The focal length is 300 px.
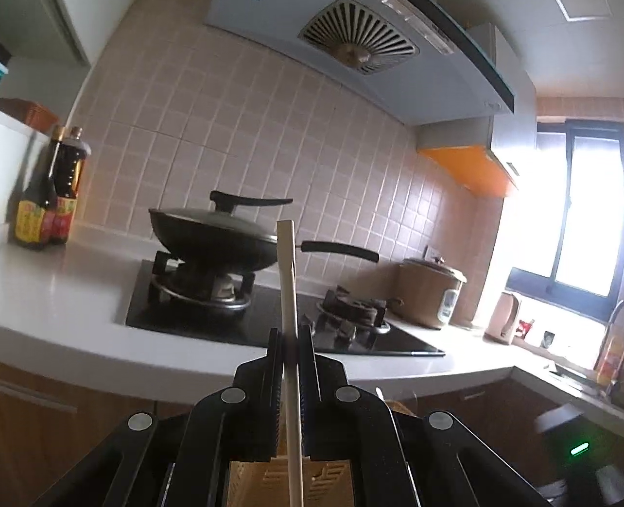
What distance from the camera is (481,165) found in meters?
1.079

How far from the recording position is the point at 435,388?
544 mm

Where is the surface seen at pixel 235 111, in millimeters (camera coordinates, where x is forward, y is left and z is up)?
(825, 227, 439)

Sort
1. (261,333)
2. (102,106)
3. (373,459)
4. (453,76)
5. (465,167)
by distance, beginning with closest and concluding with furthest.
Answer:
1. (373,459)
2. (261,333)
3. (102,106)
4. (453,76)
5. (465,167)

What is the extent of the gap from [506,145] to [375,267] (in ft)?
2.428

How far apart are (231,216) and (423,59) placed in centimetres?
73.1

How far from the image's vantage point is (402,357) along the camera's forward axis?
591mm

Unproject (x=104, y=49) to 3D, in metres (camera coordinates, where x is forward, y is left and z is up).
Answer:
(0.575, 0.605, 0.628)

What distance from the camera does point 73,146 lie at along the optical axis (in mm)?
508

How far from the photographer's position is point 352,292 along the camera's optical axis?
1157 mm

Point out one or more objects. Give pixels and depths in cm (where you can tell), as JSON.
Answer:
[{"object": "white counter", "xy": [48, 301], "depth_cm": 28.7}, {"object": "lidded wok", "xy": [219, 238], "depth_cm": 48.5}, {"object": "pale chopstick", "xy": [289, 330]}, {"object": "rice cooker", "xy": [430, 292], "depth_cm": 104.7}, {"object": "range hood", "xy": [340, 34], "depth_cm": 69.7}]

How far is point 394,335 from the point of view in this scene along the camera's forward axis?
75.8 centimetres

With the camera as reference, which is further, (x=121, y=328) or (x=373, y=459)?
(x=121, y=328)

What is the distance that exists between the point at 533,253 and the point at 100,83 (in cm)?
206.4

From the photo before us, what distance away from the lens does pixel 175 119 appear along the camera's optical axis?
743 mm

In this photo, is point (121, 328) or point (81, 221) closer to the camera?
point (121, 328)

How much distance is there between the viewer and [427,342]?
2.680 ft

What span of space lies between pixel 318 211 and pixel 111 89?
794 mm
